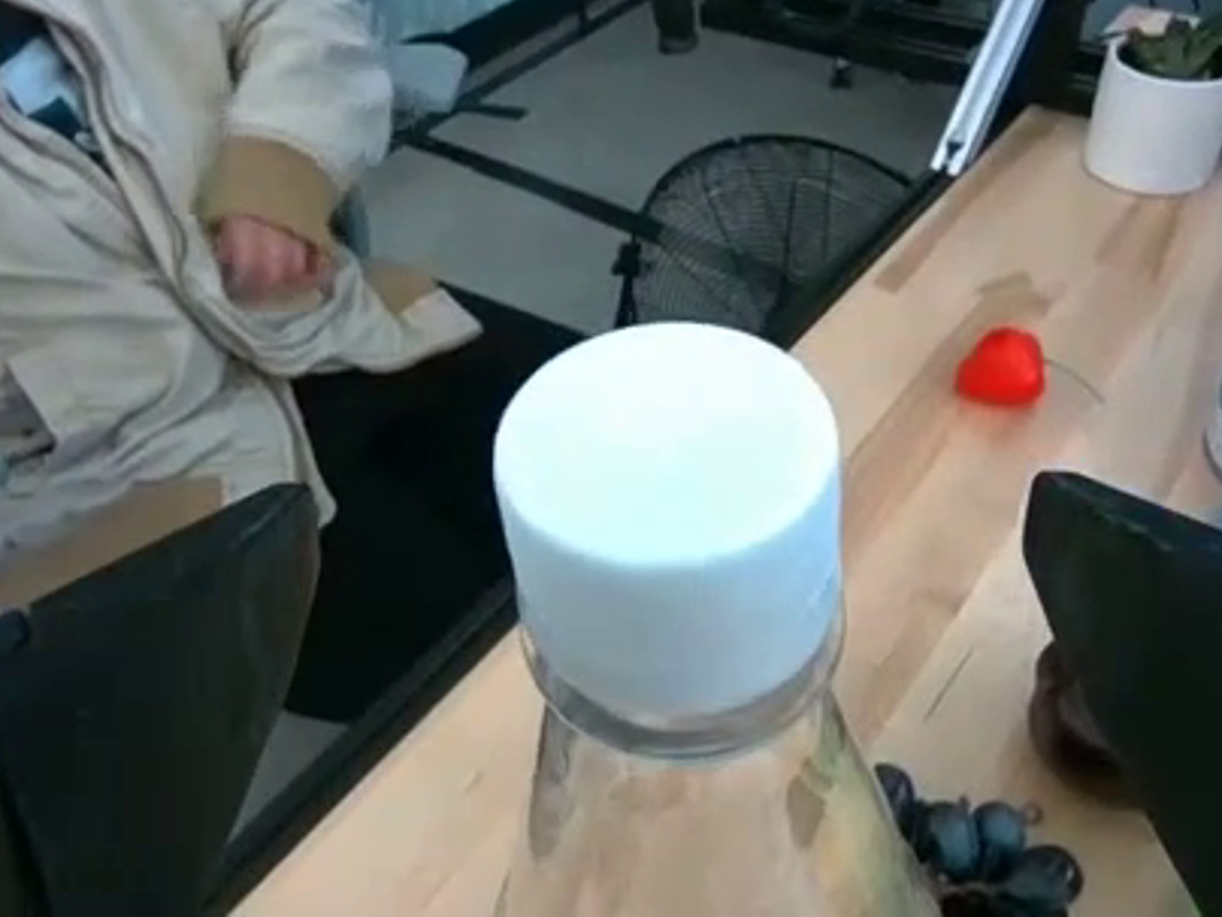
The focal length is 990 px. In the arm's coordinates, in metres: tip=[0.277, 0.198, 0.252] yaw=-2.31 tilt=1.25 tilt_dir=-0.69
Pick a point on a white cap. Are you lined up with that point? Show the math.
White cap: at (663, 446)
Where the gripper would land if lowered straight down: (698, 532)
Error right in the picture ≈ -0.002 m
Error up in the picture ≈ -0.013 m (as if seen from straight overhead; perspective puts the point's pixel above the landing spot)
Picture right, in the arm's axes = (cos(yaw), sin(yaw)) = (cos(-2.31), sin(-2.31)) = (-0.674, -0.739)
Picture up, in the arm's axes = (-sin(yaw), cos(yaw)) = (0.739, -0.674)
Move = error right * picture right + error up * picture up = -0.002 * (-0.674, -0.739) + (-0.013) * (0.739, -0.674) = (-0.008, 0.010) m
New position = tip + move = (0.277, 0.198) + (-0.008, 0.010) = (0.269, 0.208) m
Distance to move = sqrt((-0.008)^2 + 0.010^2) = 0.013 m
Lined up (within 0.02 m)? 0.013 < 0.02, so yes
